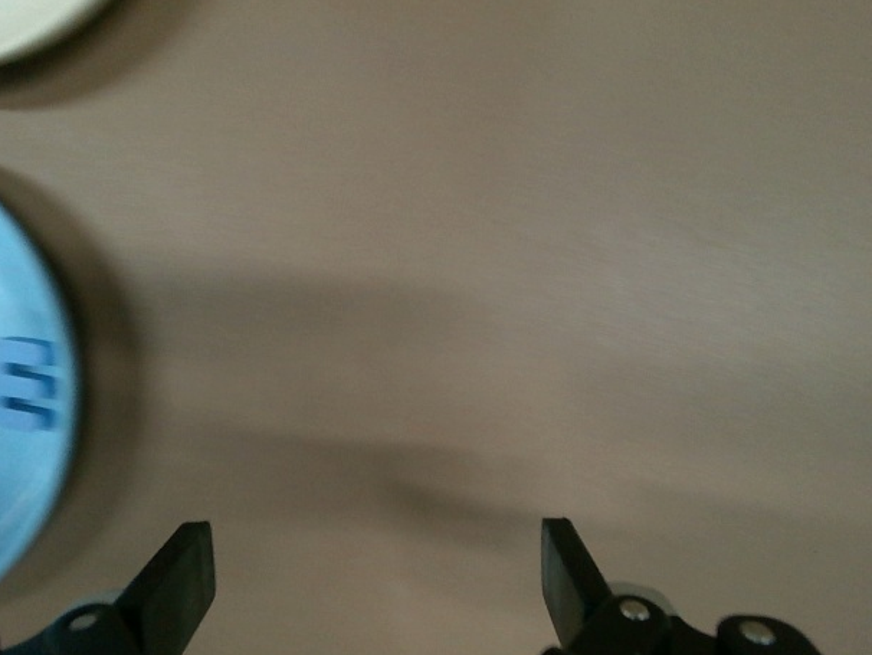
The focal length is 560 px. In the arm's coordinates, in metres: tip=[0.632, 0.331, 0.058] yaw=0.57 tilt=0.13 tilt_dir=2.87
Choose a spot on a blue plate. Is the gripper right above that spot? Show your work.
Blue plate: pixel (13, 351)
Where the gripper would land: (400, 467)
Error right in the image ≈ -0.164 m
Error up in the image ≈ 0.048 m
Image right, in the arm's axes = (cos(yaw), sin(yaw)) = (cos(0.57), sin(0.57)) = (0.842, 0.540)
Image up, in the arm's axes = (-sin(yaw), cos(yaw)) = (-0.540, 0.842)
Move = error right × image right + error up × image up = -0.164 × (0.842, 0.540) + 0.048 × (-0.540, 0.842) = (-0.164, -0.048) m
Goal = tip + move = (0.632, 0.331) + (-0.164, -0.048) = (0.468, 0.283) m
Length of the move = √((-0.164)² + (-0.048)²) = 0.171 m
Lined up (within 0.02 m)? 0.171 ≥ 0.02, so no
